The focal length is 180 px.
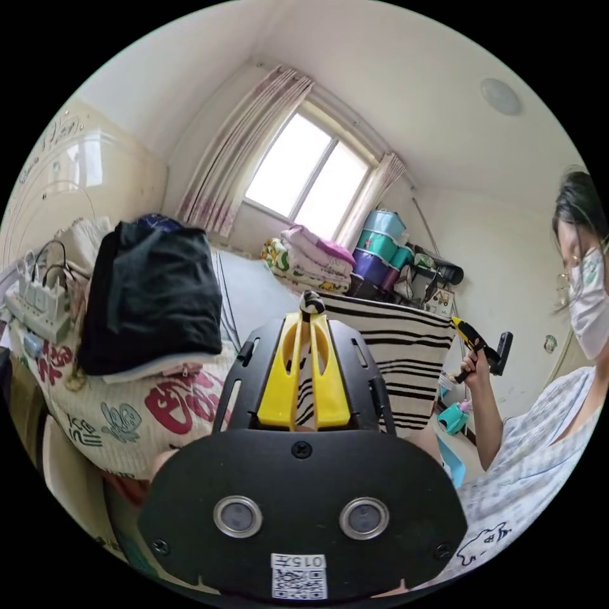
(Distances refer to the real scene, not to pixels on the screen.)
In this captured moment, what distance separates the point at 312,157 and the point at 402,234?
1774 millimetres

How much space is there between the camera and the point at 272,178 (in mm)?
1969

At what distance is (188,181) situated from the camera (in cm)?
138.8

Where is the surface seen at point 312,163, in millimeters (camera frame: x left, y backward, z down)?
(-100, -2069, -2118)

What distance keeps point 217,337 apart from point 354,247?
258.2cm

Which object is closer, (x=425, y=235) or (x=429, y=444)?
(x=429, y=444)

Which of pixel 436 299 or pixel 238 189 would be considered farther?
pixel 436 299

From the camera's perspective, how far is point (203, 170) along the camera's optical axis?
4.499 feet

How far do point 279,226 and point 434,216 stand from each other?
8.901 feet

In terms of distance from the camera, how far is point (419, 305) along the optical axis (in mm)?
2206

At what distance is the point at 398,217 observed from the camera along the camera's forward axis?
2.113m

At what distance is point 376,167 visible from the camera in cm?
223.3

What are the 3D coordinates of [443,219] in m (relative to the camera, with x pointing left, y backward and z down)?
(-2.374, -2.266, -1.561)

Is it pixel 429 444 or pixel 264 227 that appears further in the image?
pixel 264 227

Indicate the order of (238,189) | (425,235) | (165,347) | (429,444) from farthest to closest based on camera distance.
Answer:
(425,235) → (238,189) → (429,444) → (165,347)

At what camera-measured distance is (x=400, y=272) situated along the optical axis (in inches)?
94.89

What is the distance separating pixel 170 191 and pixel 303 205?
5.816 feet

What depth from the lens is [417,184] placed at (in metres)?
2.552

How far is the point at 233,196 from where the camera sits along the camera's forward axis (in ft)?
5.401

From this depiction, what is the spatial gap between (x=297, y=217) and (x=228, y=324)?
2.251 meters

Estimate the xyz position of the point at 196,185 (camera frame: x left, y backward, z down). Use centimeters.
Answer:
(117.4, -142.6, -134.6)

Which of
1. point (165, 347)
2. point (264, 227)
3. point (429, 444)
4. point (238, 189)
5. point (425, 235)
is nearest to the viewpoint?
point (165, 347)

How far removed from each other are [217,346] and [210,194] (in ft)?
6.555
